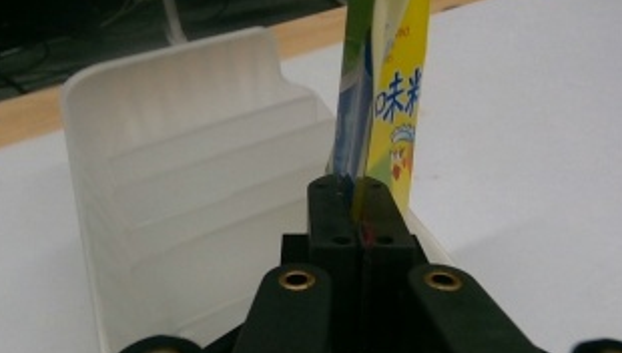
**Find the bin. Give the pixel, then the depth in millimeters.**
(x=177, y=177), 275 millimetres

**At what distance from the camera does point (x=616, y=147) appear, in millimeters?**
327

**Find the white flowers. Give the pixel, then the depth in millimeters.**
not in frame

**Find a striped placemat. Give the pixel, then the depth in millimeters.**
striped placemat not visible

